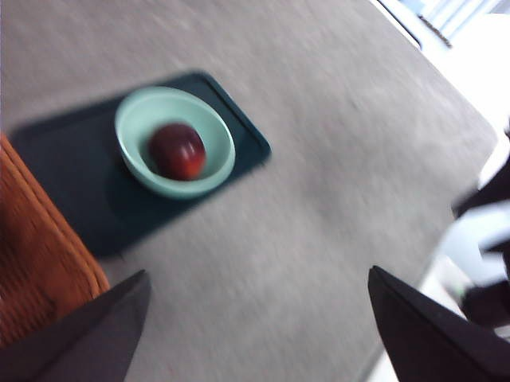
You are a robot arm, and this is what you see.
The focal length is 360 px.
claw tip to the apple at pixel (x=176, y=145) distance (cm) ... 27.7
the pale green bowl at pixel (x=149, y=107) separation from fingertips (cm) ... 33.3
